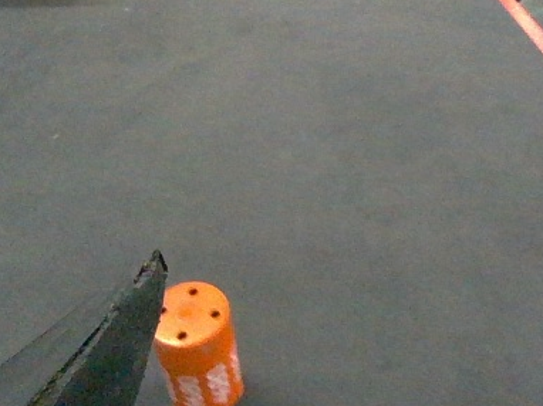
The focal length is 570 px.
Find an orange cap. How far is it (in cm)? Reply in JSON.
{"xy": [194, 337], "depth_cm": 30.8}
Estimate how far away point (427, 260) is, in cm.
47.1
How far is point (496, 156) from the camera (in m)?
0.603
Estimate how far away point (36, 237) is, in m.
0.496
